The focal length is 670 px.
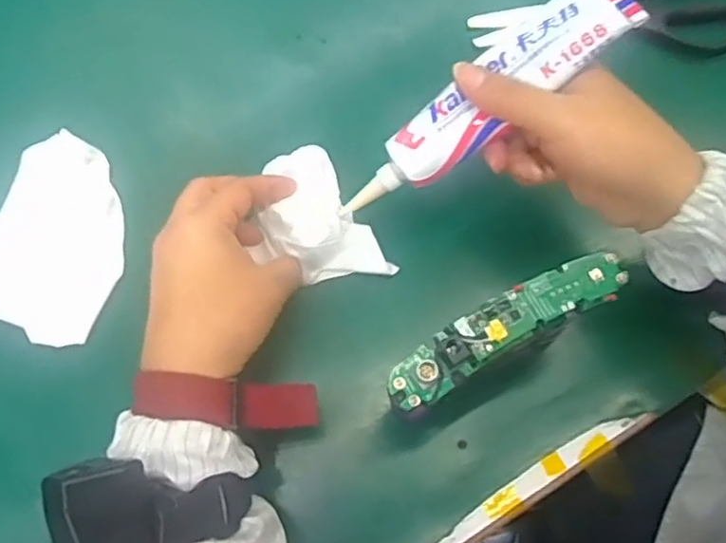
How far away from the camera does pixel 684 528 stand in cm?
49.8

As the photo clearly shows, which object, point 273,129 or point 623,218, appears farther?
point 273,129

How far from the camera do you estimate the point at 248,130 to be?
0.440 meters

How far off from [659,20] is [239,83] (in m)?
0.287

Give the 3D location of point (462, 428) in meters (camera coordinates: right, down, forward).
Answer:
(0.055, 0.086, 0.366)

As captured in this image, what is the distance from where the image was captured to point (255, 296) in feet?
1.049

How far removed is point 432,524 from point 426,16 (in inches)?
12.88

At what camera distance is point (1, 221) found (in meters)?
0.390

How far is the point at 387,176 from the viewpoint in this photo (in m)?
0.360

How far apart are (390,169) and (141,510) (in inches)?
8.03

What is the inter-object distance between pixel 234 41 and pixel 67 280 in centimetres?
19.4

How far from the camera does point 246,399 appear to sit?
31.9 cm

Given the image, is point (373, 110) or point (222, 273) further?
point (373, 110)

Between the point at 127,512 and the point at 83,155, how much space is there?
0.782 ft

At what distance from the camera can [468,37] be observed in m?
0.453

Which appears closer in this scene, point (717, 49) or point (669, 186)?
point (669, 186)

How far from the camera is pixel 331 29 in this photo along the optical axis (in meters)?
0.455

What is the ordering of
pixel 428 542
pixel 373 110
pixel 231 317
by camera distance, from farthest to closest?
pixel 373 110 → pixel 428 542 → pixel 231 317

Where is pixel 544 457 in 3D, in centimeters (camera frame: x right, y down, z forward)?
(9.9, 10.1, 36.4)

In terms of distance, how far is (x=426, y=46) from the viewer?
1.483 ft

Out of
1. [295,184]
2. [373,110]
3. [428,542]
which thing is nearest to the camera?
[428,542]

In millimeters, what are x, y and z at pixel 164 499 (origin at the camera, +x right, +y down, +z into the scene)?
(-79, 91, 267)

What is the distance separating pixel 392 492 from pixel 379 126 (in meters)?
0.228
